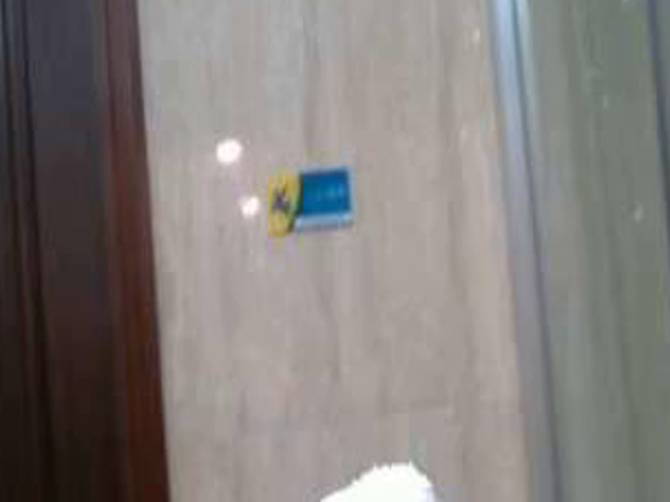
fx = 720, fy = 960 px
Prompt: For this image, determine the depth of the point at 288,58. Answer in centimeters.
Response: Looks like 106.6 centimeters.

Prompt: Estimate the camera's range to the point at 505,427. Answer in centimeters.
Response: It's roughly 102.6 centimeters from the lens.

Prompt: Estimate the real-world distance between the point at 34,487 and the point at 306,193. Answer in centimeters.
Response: It's about 51.5 centimeters.

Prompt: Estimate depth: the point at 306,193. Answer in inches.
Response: 41.2 inches or so.

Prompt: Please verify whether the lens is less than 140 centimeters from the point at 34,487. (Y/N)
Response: Y

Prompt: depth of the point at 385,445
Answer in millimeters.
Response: It's 1012 millimeters away.

